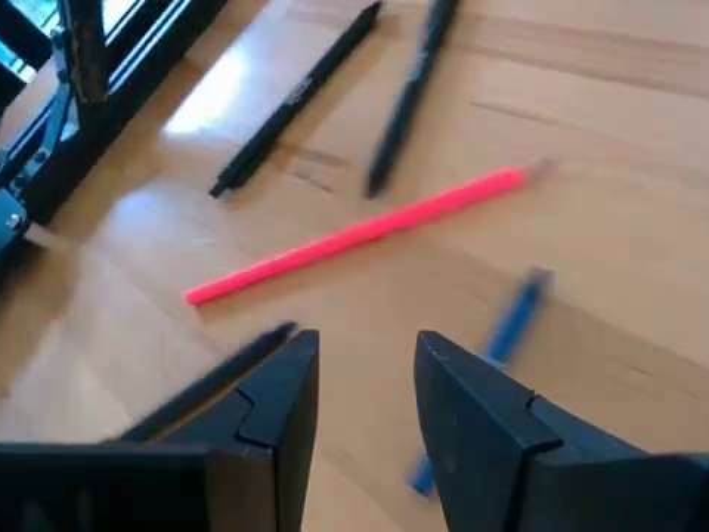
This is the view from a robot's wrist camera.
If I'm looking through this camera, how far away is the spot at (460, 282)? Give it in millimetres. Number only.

175

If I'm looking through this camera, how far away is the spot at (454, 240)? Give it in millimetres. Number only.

183

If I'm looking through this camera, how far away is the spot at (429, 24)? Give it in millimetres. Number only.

229

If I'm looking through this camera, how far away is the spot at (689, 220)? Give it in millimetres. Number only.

157

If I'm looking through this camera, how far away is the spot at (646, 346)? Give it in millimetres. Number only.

146

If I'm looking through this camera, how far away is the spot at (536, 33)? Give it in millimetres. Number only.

211

